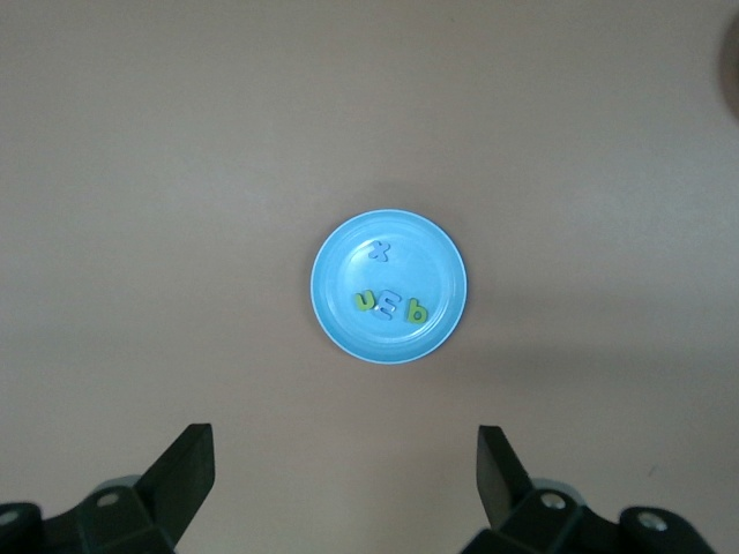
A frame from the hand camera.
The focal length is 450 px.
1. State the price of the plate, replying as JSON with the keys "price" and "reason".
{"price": null, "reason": "The photo doesn't show what the plate cost, so I can't tell."}
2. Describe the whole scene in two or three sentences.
A round blue plate holding a few small blue and green letter shapes sits on a plain, greyish-beige surface. The black fingers of a gripper reach in from the bottom left and bottom right. Part of a dark shape is visible at the upper right edge.
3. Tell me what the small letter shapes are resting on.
The small letter shapes are on the round blue plate.
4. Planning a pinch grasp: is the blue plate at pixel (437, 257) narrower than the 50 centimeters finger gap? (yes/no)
yes
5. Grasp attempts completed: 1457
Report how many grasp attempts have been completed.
1457 grasp attempts
